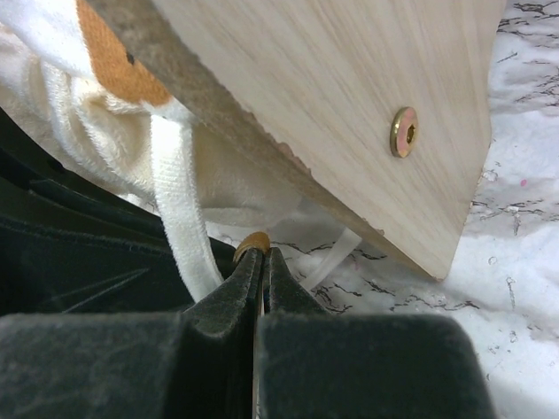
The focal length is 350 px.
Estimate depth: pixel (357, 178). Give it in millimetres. Roughly 70 millimetres from the viewpoint.
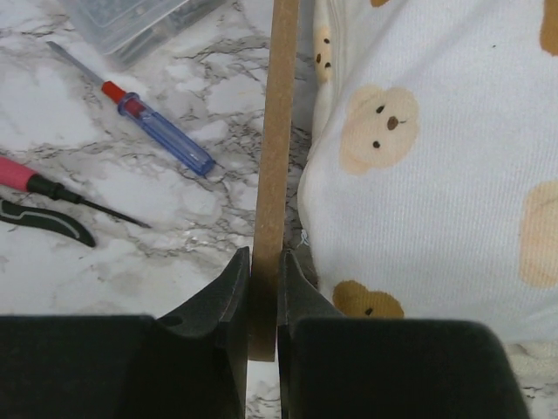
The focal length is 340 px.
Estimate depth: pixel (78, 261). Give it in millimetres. Roughly 290 millimetres from the viewpoint.
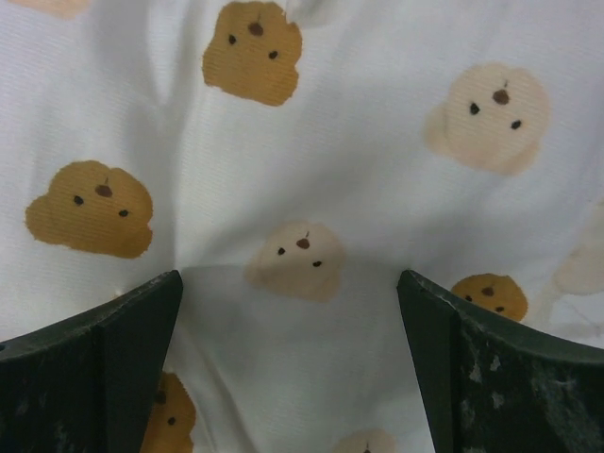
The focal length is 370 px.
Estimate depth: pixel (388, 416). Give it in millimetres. Roughly 165 millimetres from the viewpoint.
